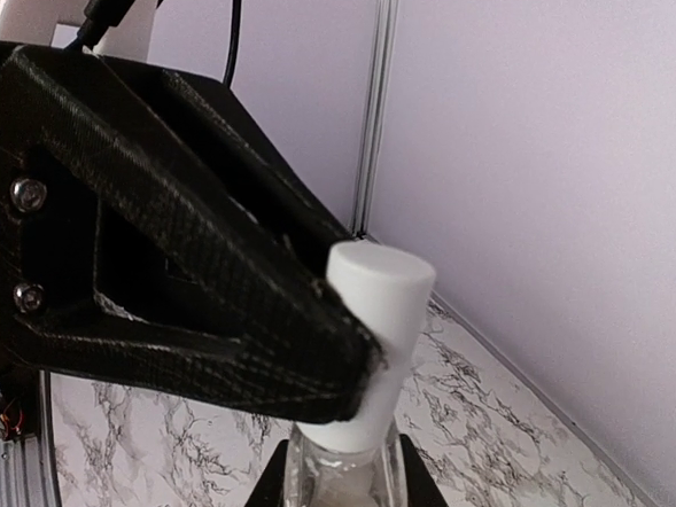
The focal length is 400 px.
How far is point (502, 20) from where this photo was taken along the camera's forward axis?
51.1 centimetres

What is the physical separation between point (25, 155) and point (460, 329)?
716mm

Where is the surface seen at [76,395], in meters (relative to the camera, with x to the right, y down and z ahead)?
(-0.397, 0.215, 0.484)

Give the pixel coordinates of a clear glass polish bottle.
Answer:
(340, 488)

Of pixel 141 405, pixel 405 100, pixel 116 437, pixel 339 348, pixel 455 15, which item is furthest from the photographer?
pixel 405 100

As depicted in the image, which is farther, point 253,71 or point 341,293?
point 253,71

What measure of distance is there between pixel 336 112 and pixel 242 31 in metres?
0.267

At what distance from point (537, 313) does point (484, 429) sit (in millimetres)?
205

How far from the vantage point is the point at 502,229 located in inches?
24.41

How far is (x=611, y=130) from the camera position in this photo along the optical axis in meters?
0.417

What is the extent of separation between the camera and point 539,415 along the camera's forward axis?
21.14 inches

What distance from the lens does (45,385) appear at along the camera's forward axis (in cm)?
48.3

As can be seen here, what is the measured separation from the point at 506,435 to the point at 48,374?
0.723m

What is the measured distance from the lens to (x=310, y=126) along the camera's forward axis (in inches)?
30.54

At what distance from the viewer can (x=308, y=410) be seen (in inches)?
2.18

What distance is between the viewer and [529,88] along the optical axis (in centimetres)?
51.0

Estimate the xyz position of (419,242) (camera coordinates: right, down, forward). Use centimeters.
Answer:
(16.8, -2.3, 80.8)

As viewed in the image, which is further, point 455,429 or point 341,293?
point 455,429
